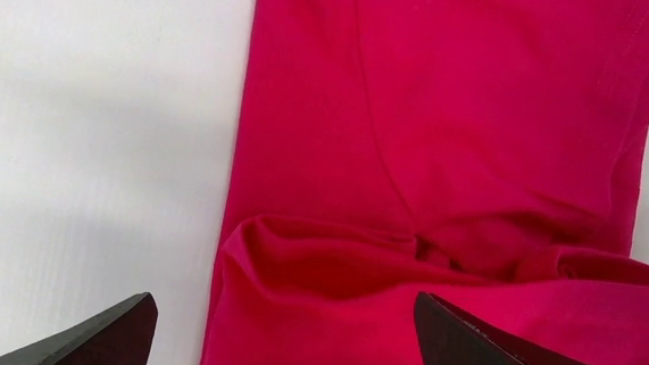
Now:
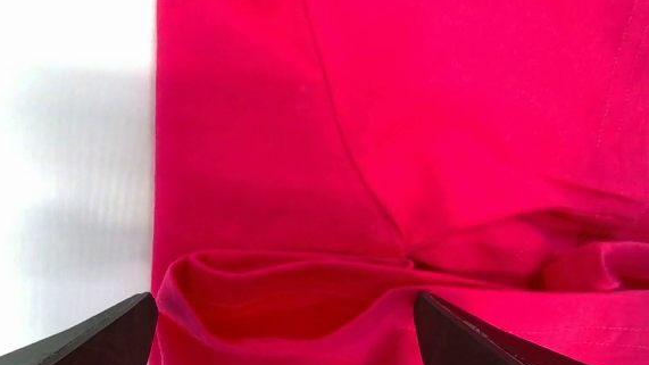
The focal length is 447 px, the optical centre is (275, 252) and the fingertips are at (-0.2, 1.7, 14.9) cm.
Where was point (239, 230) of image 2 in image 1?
[291, 201]
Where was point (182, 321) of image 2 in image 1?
[244, 267]
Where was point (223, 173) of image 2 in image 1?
[284, 156]
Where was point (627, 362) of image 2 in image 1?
[579, 333]
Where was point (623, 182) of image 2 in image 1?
[588, 199]
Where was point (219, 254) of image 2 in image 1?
[276, 218]
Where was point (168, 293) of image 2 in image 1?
[236, 244]
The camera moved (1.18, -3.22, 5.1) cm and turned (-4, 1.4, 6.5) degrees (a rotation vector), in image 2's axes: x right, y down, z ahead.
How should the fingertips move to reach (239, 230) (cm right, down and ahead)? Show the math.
Same point in image 1: (291, 201)
Lens distortion: small
Corrected for the turn = (291, 201) rotated by (4, -1.4, -6.5) degrees = (272, 168)
Parallax in y = 168 - 230 = -62 px
Pixels from centre = 168 - 252 = -84 px
Depth = (focal length × move down - pixels from centre × move ahead) / parallax = (447 × (-3.22) - (-84) × 5.1) / (-62) = (-1439.34 - (-428.4)) / (-62) = -1010.94 / (-62) = 16.3 cm
Right of the camera = (x - centre x) × depth / focal length = (239 - 275) × 16.3 / 447 = -1.3 cm
Down from the camera = (y - centre y) × depth / focal length = (230 - 252) × 16.3 / 447 = -0.8 cm
From the fingertips = (right, down, depth) - fingertips = (-1.3, -0.8, 16.3) - (-0.2, 1.7, 14.9) = (-1.1, -2.5, 1.4) cm
Is that point where the fingertips would close? no
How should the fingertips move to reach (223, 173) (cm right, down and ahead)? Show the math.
Same point in image 1: (284, 156)
Lens distortion: small
Corrected for the turn = (284, 156) rotated by (4, -1.4, -6.5) degrees = (260, 123)
Parallax in y = 123 - 173 = -50 px
Pixels from centre = 123 - 252 = -129 px
Depth = (focal length × move down - pixels from centre × move ahead) / parallax = (447 × (-3.22) - (-129) × 5.1) / (-50) = (-1439.34 - (-657.9)) / (-50) = -781.44 / (-50) = 15.6 cm
Right of the camera = (x - centre x) × depth / focal length = (223 - 275) × 15.6 / 447 = -1.8 cm
Down from the camera = (y - centre y) × depth / focal length = (173 - 252) × 15.6 / 447 = -2.8 cm
From the fingertips = (right, down, depth) - fingertips = (-1.8, -2.8, 15.6) - (-0.2, 1.7, 14.9) = (-1.6, -4.5, 0.7) cm
Is that point where the fingertips would close? no
